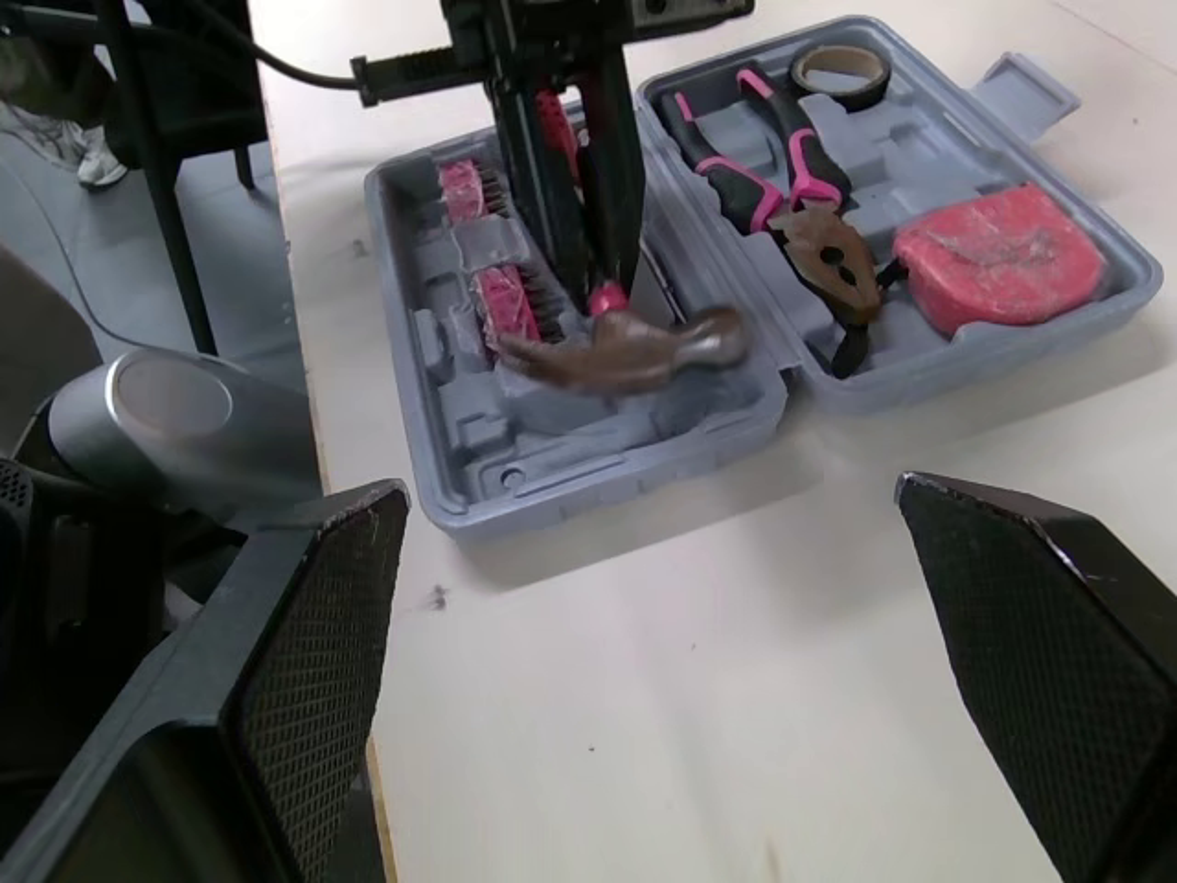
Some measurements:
> closest to cam between the pliers at (802, 184) and the tape roll at (848, 76)?
the pliers
> Ignore everything else; how wide is the pink tape measure at (1005, 251)?
0.059 metres
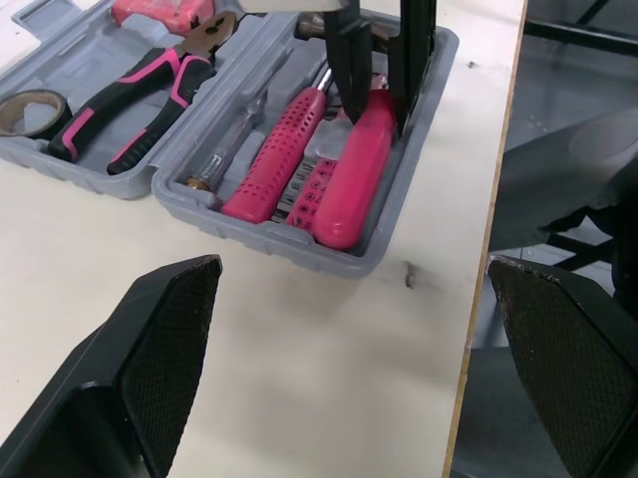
> closest to cam between the open grey case at (260, 241) and the tape roll at (25, 111)?
the open grey case
> Ignore everything else; how wide is the dotted pink handle at (274, 150)?
0.022 metres
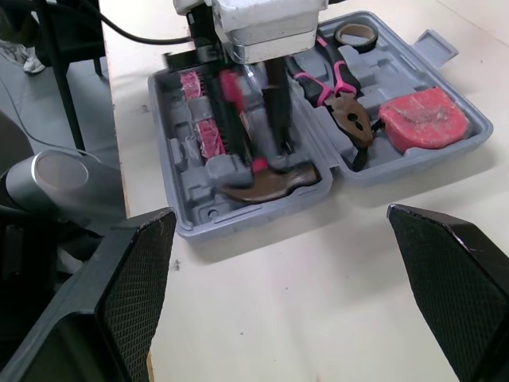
> closest to cam between the tape roll at (355, 33) and the red tape measure at (422, 118)?
the red tape measure
> Ignore everything else; how wide is the red tape measure at (422, 118)?
0.060 metres
